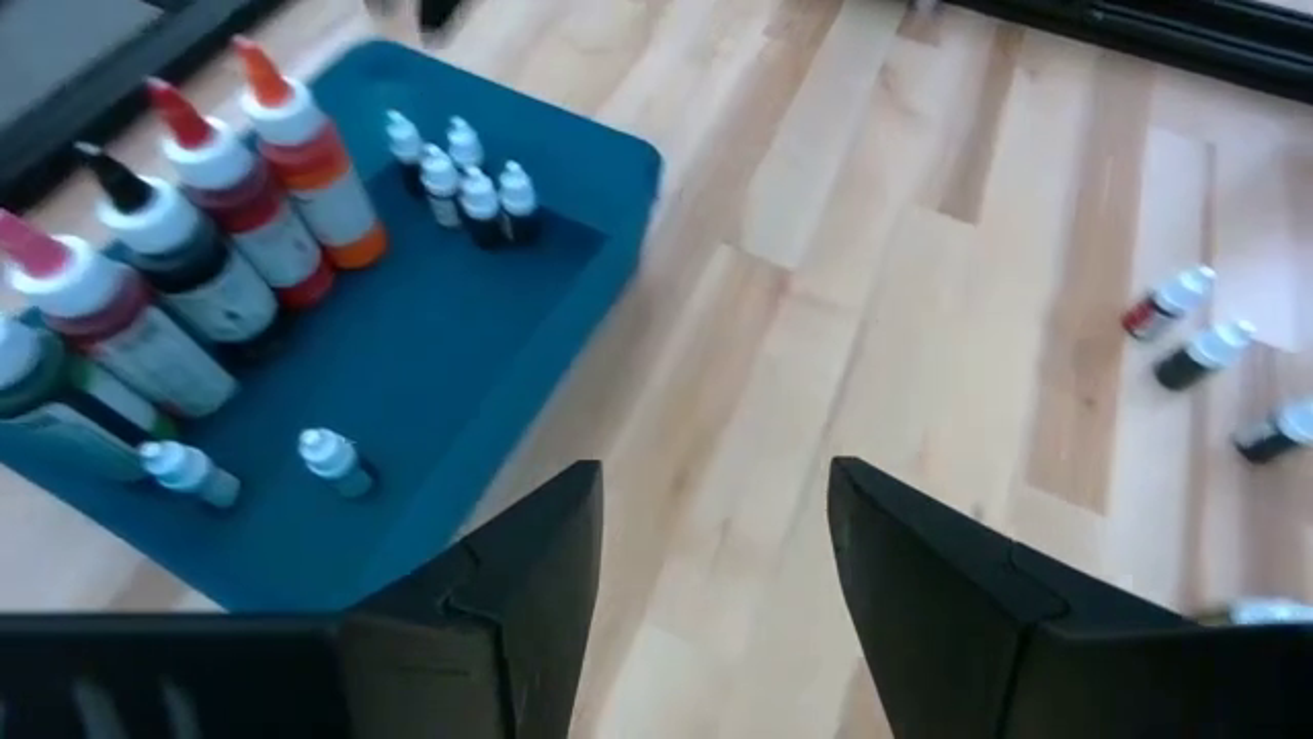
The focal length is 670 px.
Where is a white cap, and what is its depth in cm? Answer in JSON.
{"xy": [325, 450], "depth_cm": 26.0}
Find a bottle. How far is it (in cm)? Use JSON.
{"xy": [302, 150], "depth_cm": 28.8}
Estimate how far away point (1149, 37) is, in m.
0.470
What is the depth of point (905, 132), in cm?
42.9
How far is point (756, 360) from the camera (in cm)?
34.0
